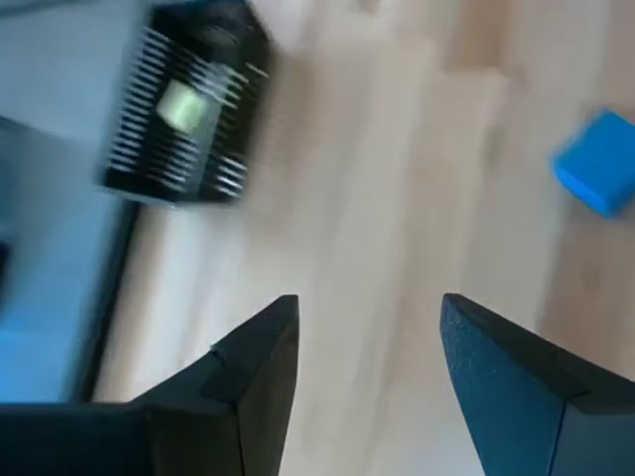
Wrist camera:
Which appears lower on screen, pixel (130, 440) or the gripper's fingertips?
Pixel (130, 440) is lower in the photo.

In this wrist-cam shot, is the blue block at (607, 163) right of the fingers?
yes

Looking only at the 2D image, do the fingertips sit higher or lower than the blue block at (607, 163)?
The fingertips are lower in the 2D image.

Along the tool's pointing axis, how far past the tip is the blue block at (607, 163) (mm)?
79 millimetres ahead.

